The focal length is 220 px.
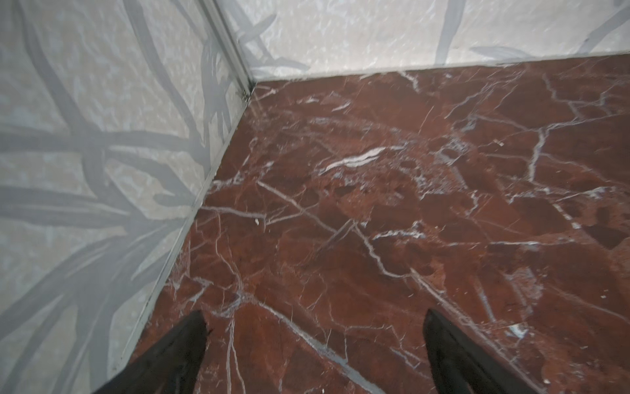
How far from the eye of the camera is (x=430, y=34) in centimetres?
37.4

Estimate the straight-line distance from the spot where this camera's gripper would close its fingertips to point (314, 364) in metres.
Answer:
0.147

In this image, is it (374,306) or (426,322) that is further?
(374,306)

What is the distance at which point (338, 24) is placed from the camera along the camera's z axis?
0.386 metres

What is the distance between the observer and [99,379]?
270 millimetres

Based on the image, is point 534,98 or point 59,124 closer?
point 59,124

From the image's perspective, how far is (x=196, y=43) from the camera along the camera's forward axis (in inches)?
14.87

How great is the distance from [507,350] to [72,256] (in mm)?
435

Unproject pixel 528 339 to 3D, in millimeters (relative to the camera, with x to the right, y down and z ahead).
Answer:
(181, 112, 186)

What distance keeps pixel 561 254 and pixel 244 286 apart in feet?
1.058

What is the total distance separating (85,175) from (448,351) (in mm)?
357

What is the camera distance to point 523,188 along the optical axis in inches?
9.75

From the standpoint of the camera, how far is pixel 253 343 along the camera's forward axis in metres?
0.224

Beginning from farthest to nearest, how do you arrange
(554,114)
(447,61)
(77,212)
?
(447,61) > (554,114) > (77,212)

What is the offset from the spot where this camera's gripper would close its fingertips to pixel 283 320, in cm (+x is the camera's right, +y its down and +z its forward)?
(-3.1, 7.0, 13.5)

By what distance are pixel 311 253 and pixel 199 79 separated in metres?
0.350

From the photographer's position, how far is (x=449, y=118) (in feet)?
1.039

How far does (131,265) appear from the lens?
30.0 centimetres

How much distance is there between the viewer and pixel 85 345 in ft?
0.841

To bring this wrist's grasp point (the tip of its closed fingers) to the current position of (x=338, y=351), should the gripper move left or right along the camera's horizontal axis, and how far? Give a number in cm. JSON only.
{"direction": "right", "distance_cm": 2.4}

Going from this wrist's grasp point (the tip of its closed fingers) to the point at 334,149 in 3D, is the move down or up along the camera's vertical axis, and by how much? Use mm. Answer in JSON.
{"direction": "up", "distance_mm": 116}

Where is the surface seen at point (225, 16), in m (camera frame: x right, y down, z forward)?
(-0.160, -0.302, 0.398)

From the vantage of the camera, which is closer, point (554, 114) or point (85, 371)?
point (85, 371)

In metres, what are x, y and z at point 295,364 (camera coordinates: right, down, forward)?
(-0.017, 0.149, 0.209)

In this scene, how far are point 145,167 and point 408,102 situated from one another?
399 millimetres

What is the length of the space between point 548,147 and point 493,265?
0.167 meters

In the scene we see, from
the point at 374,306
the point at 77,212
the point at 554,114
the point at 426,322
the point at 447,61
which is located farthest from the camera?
the point at 447,61
